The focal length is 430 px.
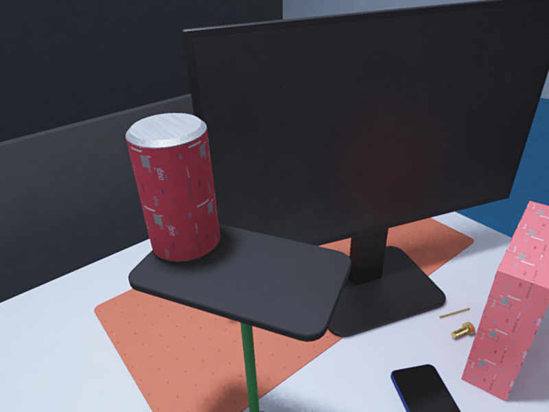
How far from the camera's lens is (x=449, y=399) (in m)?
0.579

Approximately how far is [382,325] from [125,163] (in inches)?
26.26

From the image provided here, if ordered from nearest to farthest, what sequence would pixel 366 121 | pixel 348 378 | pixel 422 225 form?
pixel 366 121
pixel 348 378
pixel 422 225

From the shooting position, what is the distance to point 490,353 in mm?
560

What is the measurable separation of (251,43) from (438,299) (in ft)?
1.706

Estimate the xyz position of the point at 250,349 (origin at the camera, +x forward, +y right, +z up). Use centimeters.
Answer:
(44.3, -2.4, -14.8)

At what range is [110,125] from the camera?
0.934 meters

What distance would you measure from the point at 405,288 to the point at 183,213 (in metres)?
0.514

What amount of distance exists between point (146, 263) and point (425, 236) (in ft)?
2.152

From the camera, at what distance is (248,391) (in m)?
0.483

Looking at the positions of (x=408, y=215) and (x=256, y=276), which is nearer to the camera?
(x=256, y=276)

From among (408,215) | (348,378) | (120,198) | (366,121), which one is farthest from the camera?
(120,198)

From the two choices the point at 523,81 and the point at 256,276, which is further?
the point at 523,81

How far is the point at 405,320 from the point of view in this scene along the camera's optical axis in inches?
27.83

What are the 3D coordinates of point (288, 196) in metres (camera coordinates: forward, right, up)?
(0.599, 0.020, 0.013)

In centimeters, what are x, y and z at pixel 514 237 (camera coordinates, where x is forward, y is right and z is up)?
(54.9, 30.7, -4.1)

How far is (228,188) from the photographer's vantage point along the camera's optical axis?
55.9 cm

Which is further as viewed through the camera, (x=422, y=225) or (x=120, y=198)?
(x=120, y=198)

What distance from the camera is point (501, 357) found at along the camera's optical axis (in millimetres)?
552

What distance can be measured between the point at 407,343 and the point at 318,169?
1.024ft

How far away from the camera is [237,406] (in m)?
0.586

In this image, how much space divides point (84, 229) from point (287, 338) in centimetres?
58.0

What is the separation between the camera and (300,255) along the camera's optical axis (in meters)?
0.399
